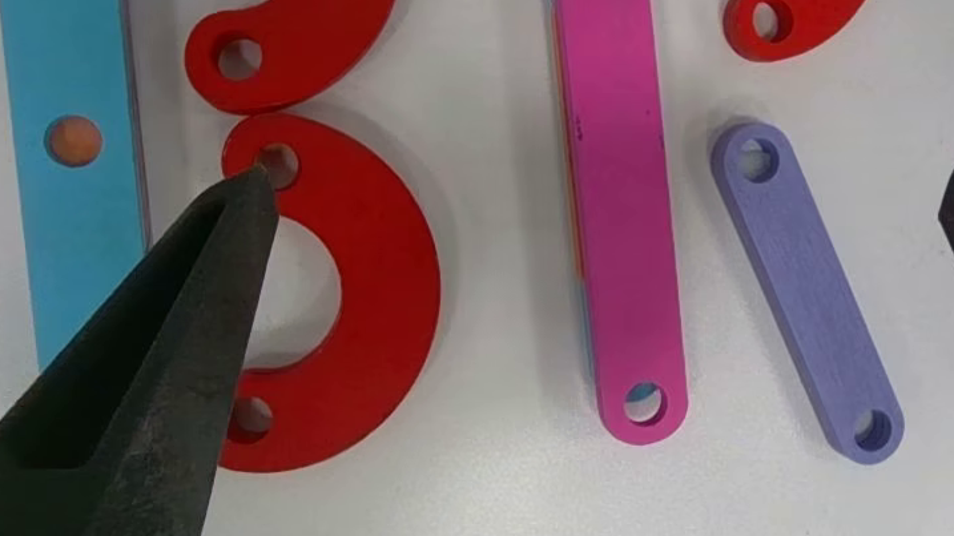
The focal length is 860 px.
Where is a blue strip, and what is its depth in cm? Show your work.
Location: (63, 89)
Edge pixels: (7, 86), (130, 73)
Size in the image = sqrt((130 - 7)^2 + (86 - 73)^2) = 124 px
Real size ≈ 2.1 cm
Depth = focal length * real size / size in the image = 860 * 2.1 / 124 = 14.6 cm
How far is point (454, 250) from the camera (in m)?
0.186
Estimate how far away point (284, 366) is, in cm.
17.5
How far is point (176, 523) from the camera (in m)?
0.083
